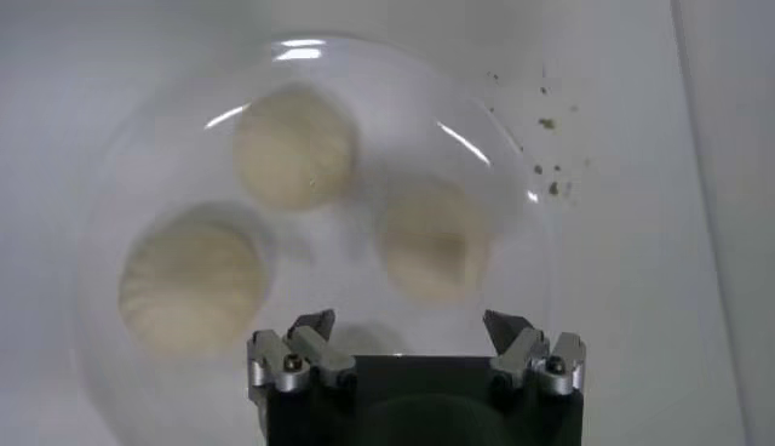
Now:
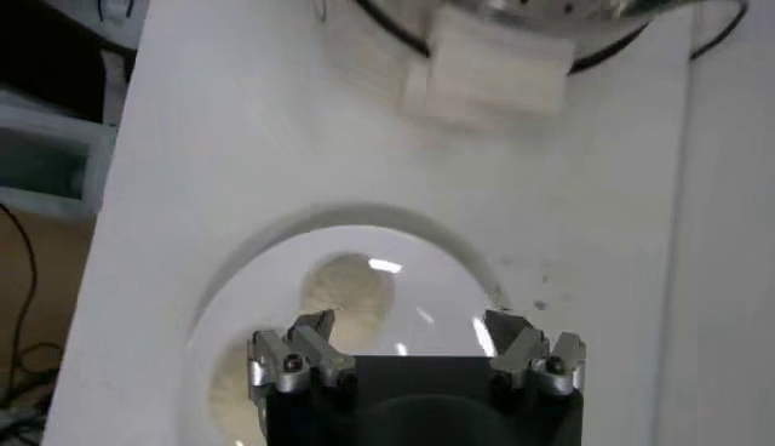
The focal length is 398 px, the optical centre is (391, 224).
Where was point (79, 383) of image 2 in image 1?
out of view
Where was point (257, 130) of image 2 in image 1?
out of view
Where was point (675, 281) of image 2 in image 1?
[697, 71]
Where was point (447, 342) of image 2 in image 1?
[439, 186]
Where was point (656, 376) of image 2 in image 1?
[704, 186]
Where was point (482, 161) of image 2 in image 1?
out of view
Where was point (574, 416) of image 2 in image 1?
on the gripper
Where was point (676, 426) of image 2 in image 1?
[743, 237]
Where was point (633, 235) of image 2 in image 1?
[635, 25]
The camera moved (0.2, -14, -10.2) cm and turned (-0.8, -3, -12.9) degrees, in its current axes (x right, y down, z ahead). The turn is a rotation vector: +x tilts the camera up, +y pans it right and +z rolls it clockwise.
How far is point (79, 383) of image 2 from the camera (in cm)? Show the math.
In image 1: out of view, so can't triangulate
Depth ~ 35.3 cm
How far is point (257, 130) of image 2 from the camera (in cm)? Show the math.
In image 1: out of view, so can't triangulate
Depth ~ 39.1 cm
